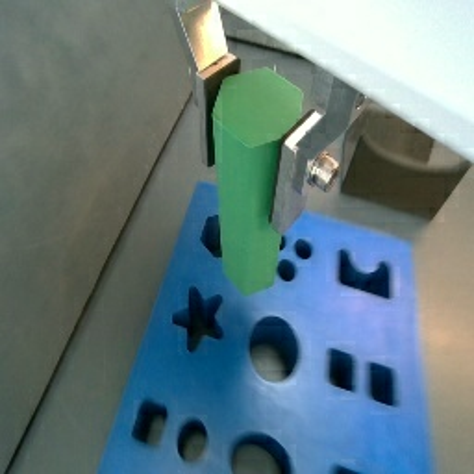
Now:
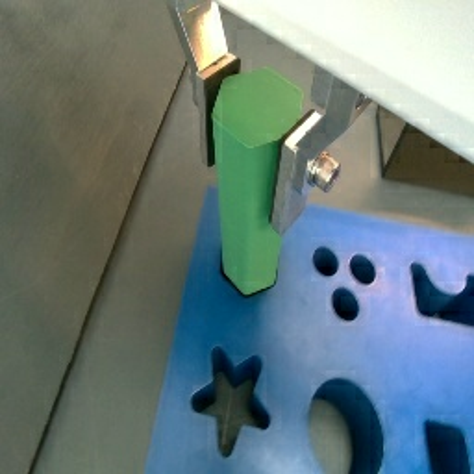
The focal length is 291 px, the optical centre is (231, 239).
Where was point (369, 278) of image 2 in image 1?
[306, 255]
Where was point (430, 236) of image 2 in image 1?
[358, 232]
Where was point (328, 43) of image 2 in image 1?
on the gripper
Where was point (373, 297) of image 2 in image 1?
[307, 268]
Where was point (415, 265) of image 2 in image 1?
[344, 250]
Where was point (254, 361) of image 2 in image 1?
[218, 301]
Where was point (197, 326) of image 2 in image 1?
[180, 272]
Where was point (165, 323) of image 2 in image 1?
[160, 278]
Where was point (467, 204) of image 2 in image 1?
[405, 219]
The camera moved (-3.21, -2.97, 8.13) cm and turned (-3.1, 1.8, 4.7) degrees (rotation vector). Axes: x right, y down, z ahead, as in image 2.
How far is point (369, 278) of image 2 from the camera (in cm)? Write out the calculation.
Same point in image 1: (306, 255)
Lens distortion: small, but non-square pixels can throw off triangulation
Depth ≈ 21.3 cm
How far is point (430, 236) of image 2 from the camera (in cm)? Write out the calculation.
Same point in image 1: (358, 232)
Lens distortion: small
With the camera's turn undone = (358, 232) rotated by (3.1, -1.8, -4.7) degrees = (346, 206)
Shift in x = 346 - 430 = -84 px
Pixels from centre = 346 - 231 = 115 px
Depth = (focal length × move right - pixels from centre × move ahead) / shift = (291 × (-3.21) - 115 × 8.13) / (-84) = (-934.11 - 934.95) / (-84) = -1869.06 / (-84) = 22.3 cm
